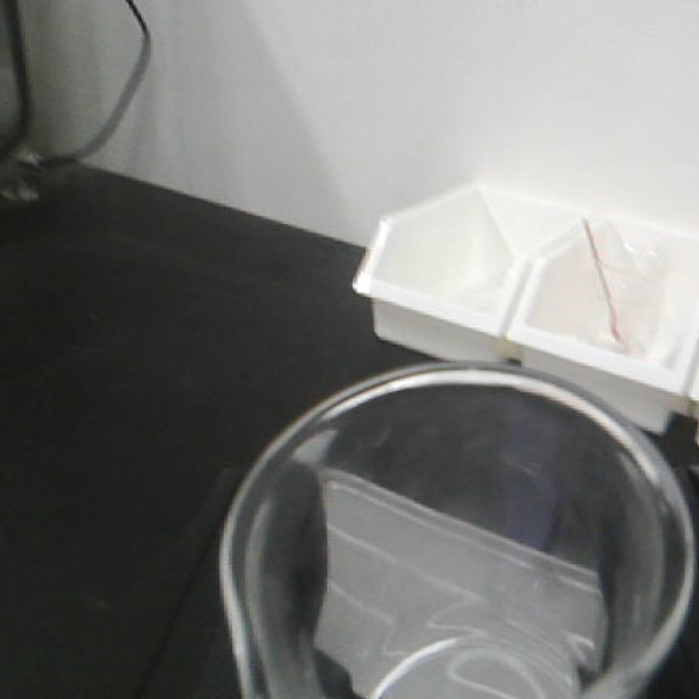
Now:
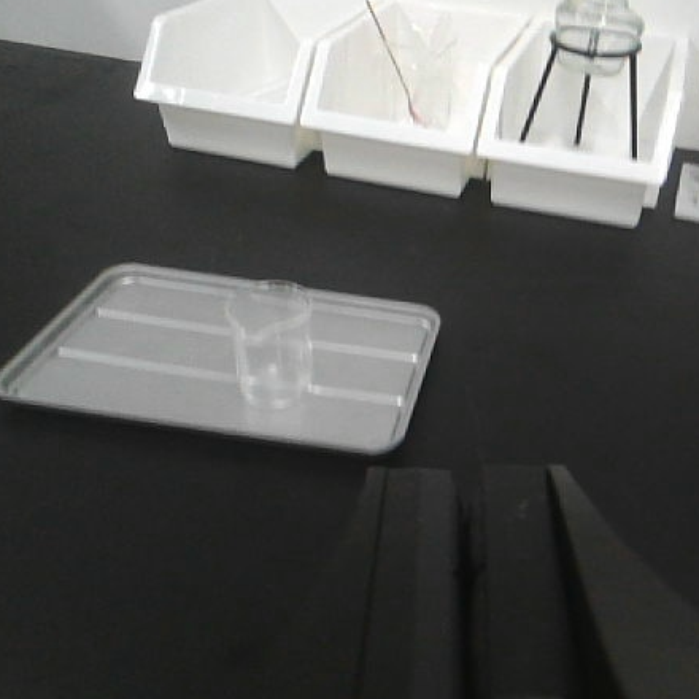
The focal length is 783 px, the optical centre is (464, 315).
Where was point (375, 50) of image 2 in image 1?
[587, 268]
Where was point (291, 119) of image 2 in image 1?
[496, 331]
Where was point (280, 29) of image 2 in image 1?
[493, 233]
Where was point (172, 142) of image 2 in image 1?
[378, 332]
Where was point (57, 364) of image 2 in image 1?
hidden
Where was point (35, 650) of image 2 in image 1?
out of view
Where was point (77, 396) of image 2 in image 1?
hidden
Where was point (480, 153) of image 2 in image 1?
[693, 396]
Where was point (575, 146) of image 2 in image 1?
out of view
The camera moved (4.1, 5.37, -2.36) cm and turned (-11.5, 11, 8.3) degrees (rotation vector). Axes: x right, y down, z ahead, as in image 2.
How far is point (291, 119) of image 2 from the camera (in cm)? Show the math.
In image 1: (496, 331)
Lens distortion: small
Corrected for the turn = (496, 331) rotated by (11.5, -11, -8.3) degrees = (334, 178)
Parallax in y = 178 - 119 = 59 px
Pixels from centre = 178 - 315 = -137 px
Depth = (focal length * move down - pixels from centre * move ahead) / parallax = (783 * 5.37 - (-137) * (-2.36)) / 59 = (4204.71 - 323.32) / 59 = 3881.39 / 59 = 65.8 cm
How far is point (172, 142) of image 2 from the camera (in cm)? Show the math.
In image 1: (378, 332)
Lens distortion: small
Corrected for the turn = (378, 332) rotated by (11.5, -11, -8.3) degrees = (210, 195)
Parallax in y = 195 - 142 = 53 px
Pixels from centre = 195 - 315 = -120 px
Depth = (focal length * move down - pixels from centre * move ahead) / parallax = (783 * 5.37 - (-120) * (-2.36)) / 53 = (4204.71 - 283.2) / 53 = 3921.51 / 53 = 74.0 cm
